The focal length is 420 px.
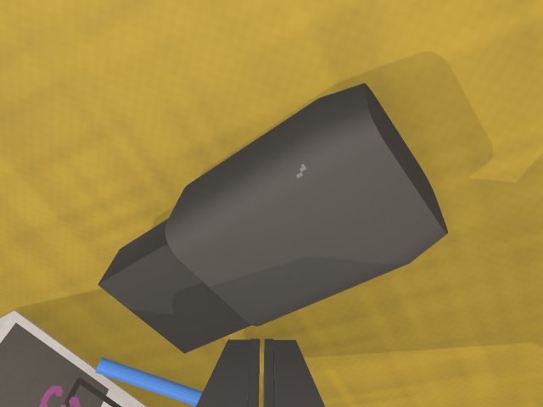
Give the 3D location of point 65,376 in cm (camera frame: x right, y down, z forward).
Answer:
(-4.7, 4.0, 9.8)

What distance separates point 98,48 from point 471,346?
8.6 cm

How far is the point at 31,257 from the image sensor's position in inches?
3.33

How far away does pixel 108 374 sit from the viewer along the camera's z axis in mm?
100

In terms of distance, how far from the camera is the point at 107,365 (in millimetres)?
100

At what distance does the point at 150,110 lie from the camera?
0.207 ft

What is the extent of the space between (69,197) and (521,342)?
0.090 m

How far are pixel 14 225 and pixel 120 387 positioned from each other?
0.174 feet

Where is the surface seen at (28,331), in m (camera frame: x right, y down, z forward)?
(-0.054, 0.029, 0.095)

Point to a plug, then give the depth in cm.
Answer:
(282, 225), 5.2 cm

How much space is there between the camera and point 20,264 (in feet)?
0.283

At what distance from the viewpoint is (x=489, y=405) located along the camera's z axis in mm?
96

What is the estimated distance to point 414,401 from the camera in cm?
9.8

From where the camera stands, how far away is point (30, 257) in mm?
85
